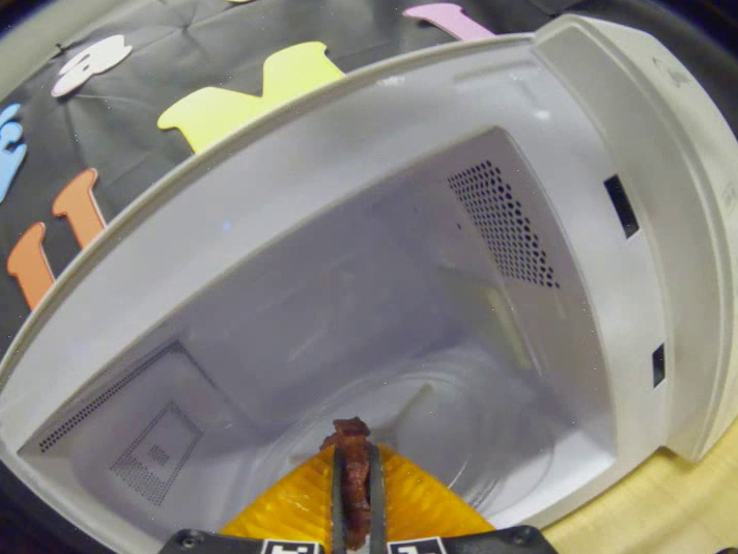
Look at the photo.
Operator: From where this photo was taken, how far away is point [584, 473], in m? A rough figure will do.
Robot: 0.12 m from the camera.
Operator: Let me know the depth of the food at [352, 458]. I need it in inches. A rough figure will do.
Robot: The depth is 5 in.
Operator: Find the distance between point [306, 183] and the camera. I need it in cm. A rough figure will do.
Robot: Maybe 8 cm.
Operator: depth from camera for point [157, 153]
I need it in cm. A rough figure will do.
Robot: It's about 46 cm away.
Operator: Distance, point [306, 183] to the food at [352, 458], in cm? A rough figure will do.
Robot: That's roughly 12 cm.
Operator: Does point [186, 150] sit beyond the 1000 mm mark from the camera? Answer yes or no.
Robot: no
